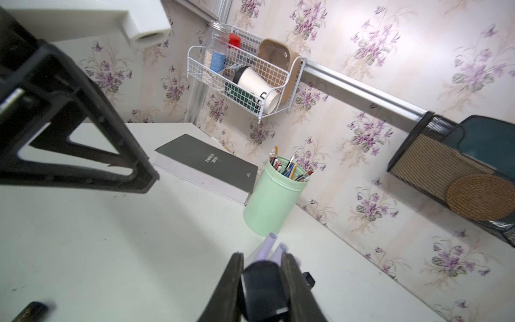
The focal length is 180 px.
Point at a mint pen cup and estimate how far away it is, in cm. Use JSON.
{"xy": [278, 190], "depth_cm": 38.3}
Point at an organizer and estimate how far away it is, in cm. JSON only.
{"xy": [279, 78], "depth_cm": 51.2}
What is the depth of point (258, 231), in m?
0.43
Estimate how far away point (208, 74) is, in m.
0.54
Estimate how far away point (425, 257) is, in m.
0.51
